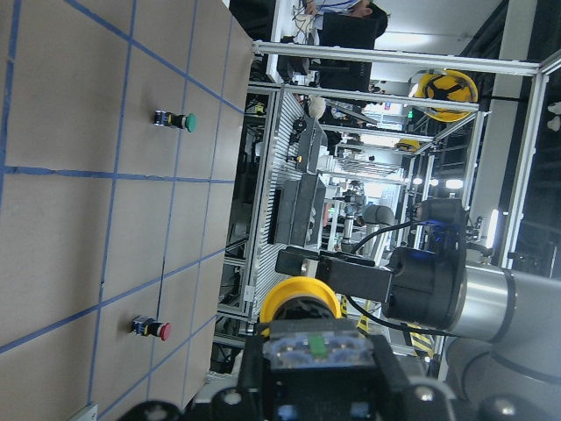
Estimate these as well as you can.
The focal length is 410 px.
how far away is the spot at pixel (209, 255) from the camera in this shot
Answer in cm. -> around 126.9 cm
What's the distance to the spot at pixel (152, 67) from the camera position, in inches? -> around 31.8 in
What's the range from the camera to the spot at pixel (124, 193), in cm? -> around 77.6 cm
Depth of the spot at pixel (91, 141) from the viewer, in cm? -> around 66.4 cm
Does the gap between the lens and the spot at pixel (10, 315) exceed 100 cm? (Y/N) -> N
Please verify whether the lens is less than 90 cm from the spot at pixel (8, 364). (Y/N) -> Y
